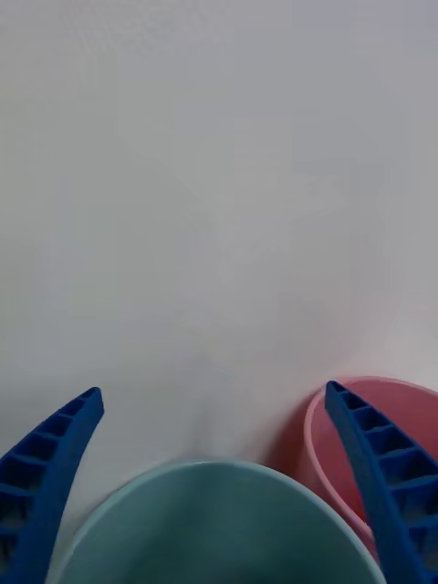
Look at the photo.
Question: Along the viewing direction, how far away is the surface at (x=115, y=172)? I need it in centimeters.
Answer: Estimated at 14.3 centimeters.

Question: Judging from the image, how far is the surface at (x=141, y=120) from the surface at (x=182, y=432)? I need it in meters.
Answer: Somewhere around 0.173 meters.

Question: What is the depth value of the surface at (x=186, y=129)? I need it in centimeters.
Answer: Somewhere near 15.4 centimeters.

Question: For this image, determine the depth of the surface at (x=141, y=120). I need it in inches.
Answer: Looks like 5.6 inches.

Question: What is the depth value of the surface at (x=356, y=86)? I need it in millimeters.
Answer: The depth is 202 millimeters.

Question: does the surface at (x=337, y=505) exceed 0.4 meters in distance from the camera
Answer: no

